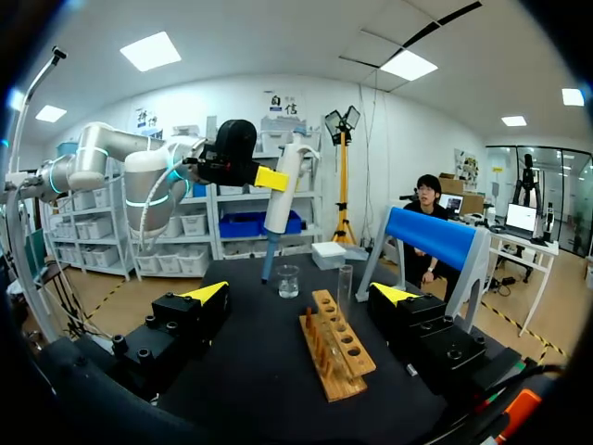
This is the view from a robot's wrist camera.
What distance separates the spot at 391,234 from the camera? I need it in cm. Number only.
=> 43.7
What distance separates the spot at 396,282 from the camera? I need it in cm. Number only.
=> 57.6
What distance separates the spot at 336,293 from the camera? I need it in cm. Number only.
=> 54.9
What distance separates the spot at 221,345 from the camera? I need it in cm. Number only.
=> 33.2
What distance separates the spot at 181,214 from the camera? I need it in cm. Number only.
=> 216.6
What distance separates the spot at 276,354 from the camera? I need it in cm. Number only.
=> 32.2
